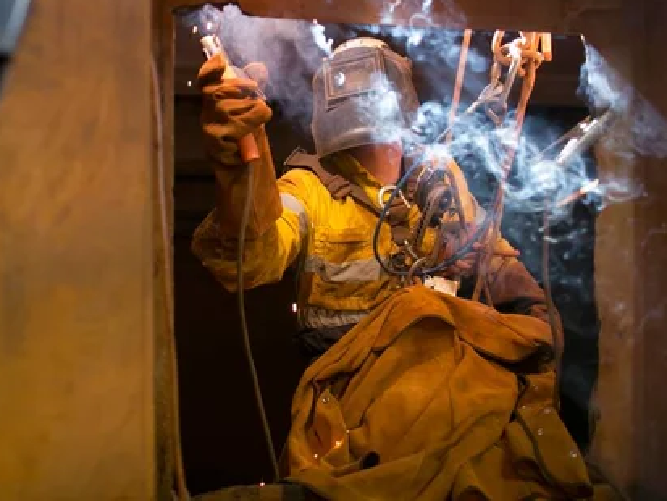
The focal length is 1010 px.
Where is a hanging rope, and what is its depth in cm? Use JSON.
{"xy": [459, 81], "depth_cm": 309.2}
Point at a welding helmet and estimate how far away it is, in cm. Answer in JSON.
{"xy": [362, 97], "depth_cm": 301.5}
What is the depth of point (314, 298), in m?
2.87
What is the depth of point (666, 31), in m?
2.16
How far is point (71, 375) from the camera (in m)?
1.55
